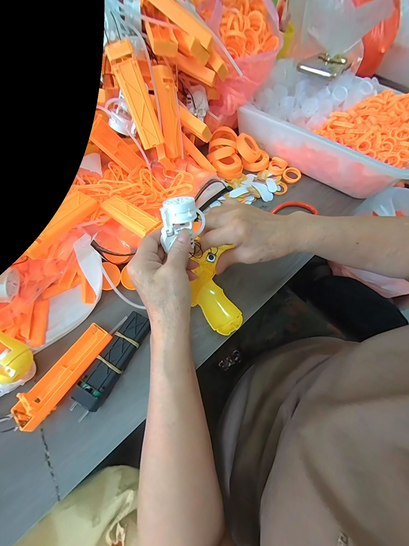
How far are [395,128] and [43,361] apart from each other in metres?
0.671

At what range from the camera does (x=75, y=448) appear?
0.218 metres

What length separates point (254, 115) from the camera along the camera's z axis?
0.387 metres

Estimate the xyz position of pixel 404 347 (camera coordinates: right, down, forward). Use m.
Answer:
(0.168, 0.063, 0.175)

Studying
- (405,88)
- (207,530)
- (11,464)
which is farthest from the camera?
(405,88)

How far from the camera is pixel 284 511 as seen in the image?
0.140m

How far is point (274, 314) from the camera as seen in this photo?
44.4 centimetres

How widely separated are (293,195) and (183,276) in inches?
12.71

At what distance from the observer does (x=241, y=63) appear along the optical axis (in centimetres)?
33.6

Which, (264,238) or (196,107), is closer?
(264,238)

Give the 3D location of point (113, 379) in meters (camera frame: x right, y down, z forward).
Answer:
(-0.102, 0.118, 0.231)

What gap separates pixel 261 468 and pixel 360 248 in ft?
0.875

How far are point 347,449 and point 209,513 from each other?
4.77 inches

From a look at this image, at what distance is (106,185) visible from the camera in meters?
0.316

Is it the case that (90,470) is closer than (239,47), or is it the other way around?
(90,470)

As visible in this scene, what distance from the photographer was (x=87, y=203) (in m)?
0.284

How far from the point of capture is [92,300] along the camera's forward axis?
28.5cm

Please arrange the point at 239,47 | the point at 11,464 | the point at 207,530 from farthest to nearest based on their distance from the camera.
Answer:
the point at 239,47 > the point at 11,464 > the point at 207,530

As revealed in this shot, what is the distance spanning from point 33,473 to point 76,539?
0.302ft

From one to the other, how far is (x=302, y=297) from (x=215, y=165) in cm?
43.3

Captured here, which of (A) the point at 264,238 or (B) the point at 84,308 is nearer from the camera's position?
(A) the point at 264,238

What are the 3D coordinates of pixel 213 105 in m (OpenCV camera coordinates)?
(0.017, -0.325, 0.402)

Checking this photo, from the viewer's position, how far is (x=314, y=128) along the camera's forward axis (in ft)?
1.331
